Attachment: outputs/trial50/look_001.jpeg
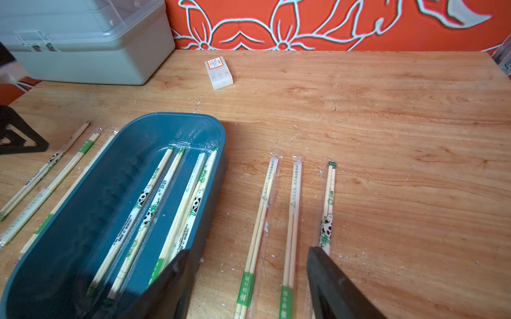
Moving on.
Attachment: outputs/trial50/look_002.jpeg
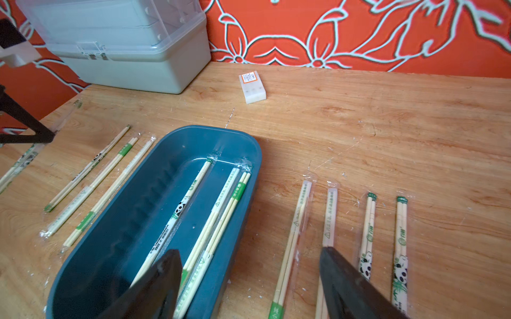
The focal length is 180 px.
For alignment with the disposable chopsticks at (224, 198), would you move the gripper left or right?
Left.

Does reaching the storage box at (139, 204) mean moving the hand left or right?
Left.

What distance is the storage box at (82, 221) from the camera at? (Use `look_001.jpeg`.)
216 mm.

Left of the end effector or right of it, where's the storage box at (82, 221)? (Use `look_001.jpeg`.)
Left.

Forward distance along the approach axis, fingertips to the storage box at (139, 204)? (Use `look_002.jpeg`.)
131 mm.

